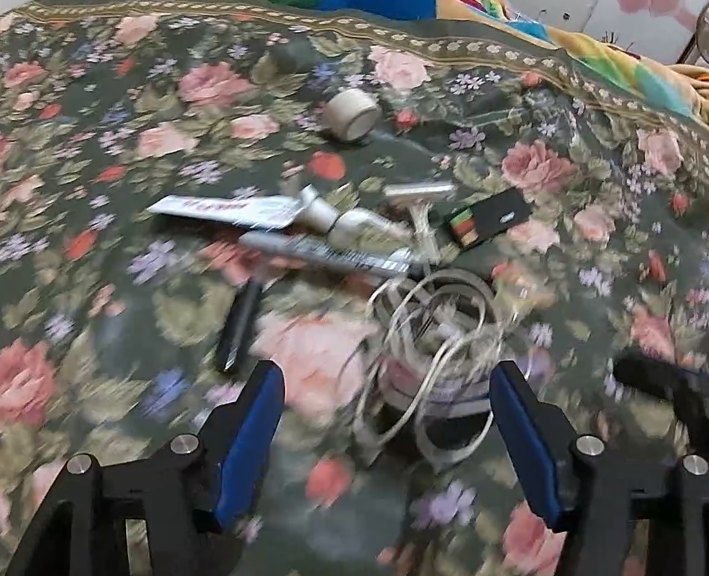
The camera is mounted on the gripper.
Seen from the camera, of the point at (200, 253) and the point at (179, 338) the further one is the point at (200, 253).
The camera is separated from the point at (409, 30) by 31.8 cm.
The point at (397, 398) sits 15.2 cm from the camera.
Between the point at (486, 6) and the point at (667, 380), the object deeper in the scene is the point at (486, 6).
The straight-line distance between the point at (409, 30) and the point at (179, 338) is 34.1 cm.
